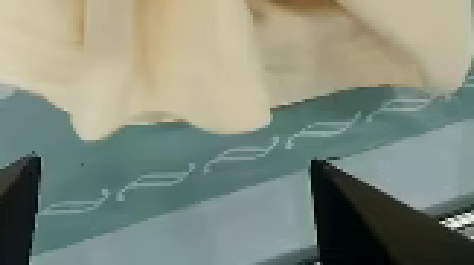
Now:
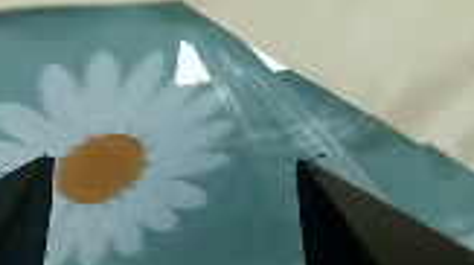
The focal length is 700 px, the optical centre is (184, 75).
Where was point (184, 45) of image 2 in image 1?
out of view
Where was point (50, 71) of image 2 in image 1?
out of view
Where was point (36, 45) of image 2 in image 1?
out of view
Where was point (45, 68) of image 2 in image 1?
out of view
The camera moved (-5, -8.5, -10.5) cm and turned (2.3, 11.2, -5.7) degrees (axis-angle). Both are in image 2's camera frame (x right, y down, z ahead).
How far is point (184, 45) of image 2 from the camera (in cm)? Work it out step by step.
Same point in image 1: out of view, so can't triangulate
Depth by eye ≈ 27.3 cm
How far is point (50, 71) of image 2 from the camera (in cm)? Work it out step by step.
Same point in image 1: out of view, so can't triangulate
Depth by eye ≈ 25.8 cm
